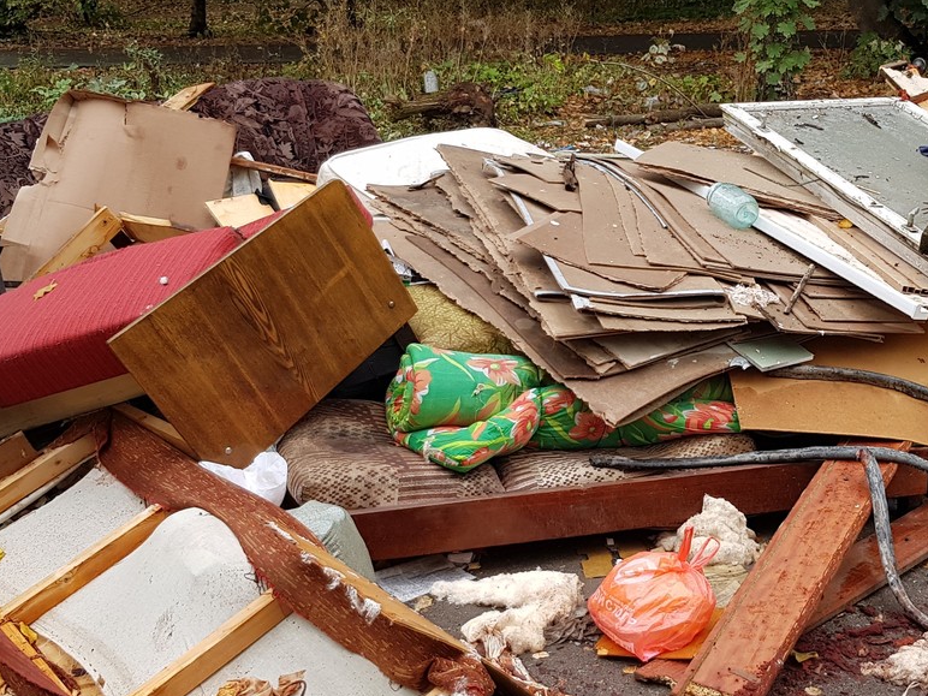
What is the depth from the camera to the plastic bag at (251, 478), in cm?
432.4
